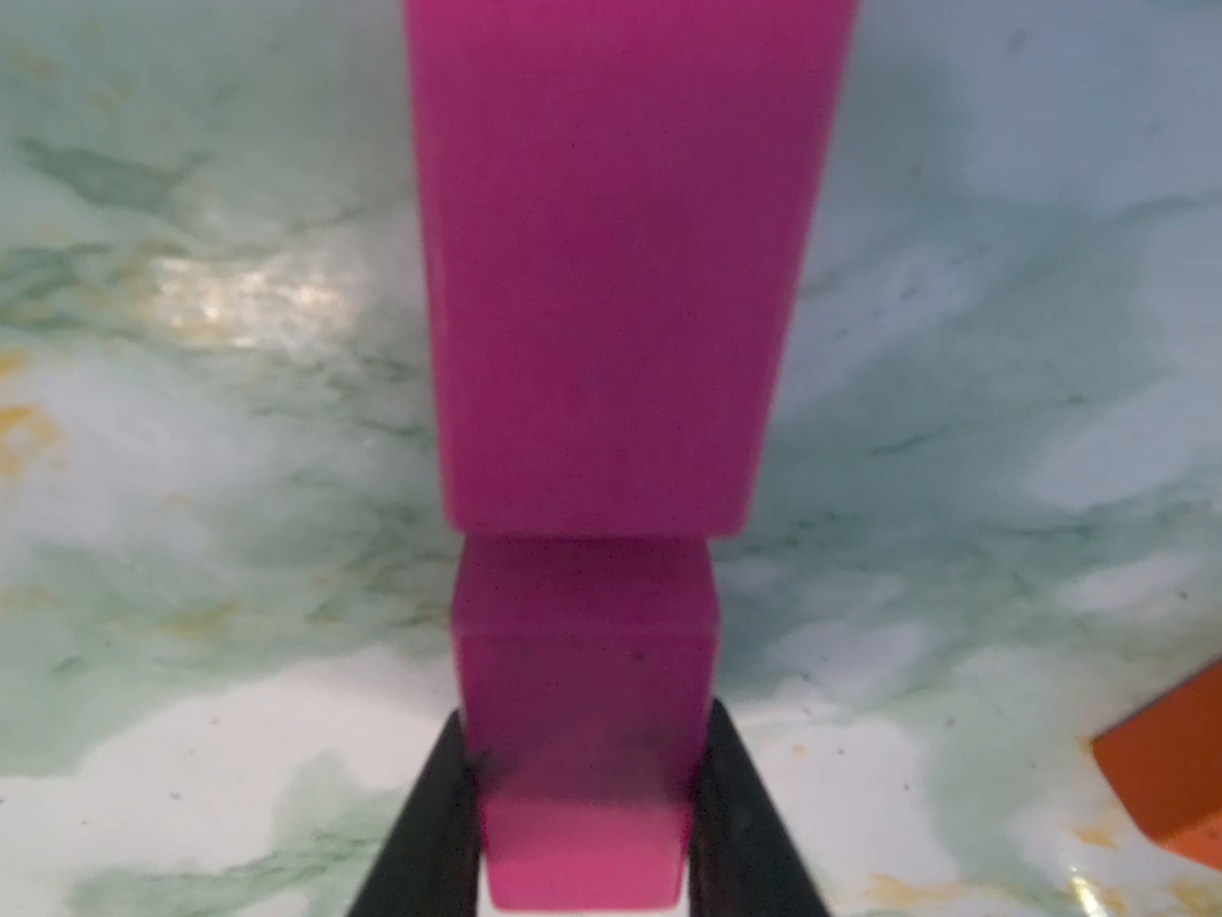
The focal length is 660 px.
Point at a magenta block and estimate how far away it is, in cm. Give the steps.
Position in the image: (581, 619)
Opposite edges: (465, 723), (704, 726)
Span in the image = sqrt((704 - 465)^2 + (726 - 723)^2) = 239 px
Real span ≈ 2.7 cm
Distance = focal length * real span / span in the image = 660 * 2.7 / 239 = 7.5 cm
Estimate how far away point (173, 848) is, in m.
0.115
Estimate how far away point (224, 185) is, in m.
0.061
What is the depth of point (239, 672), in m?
0.094
